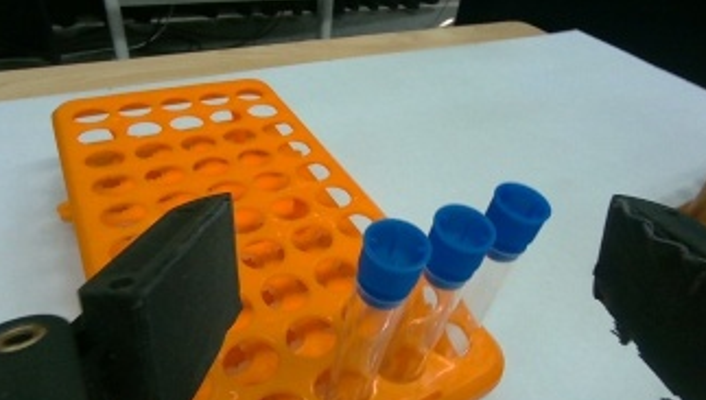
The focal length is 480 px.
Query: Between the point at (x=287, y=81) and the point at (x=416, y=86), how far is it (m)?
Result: about 0.123m
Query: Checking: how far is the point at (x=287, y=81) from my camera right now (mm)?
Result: about 430mm
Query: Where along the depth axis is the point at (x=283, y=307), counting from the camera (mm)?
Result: about 184mm
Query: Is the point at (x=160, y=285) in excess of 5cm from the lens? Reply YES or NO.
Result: YES
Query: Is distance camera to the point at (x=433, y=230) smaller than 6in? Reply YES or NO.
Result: YES
